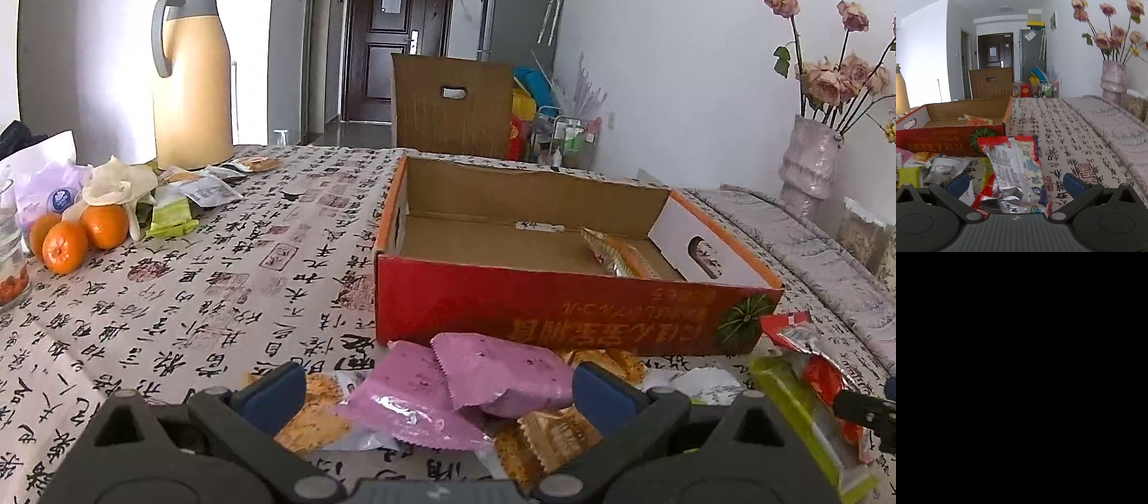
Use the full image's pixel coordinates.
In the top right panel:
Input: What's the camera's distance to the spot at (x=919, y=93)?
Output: 2.55 m
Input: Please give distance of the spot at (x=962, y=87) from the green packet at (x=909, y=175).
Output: 3.62 m
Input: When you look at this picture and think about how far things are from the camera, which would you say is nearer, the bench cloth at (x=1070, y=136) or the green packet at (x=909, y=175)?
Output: the green packet
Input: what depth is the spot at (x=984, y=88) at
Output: 1.23 m
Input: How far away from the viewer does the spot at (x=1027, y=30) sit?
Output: 2.61 m
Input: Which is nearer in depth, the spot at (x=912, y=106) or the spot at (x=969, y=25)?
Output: the spot at (x=912, y=106)
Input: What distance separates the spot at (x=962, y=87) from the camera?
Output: 3.36 m
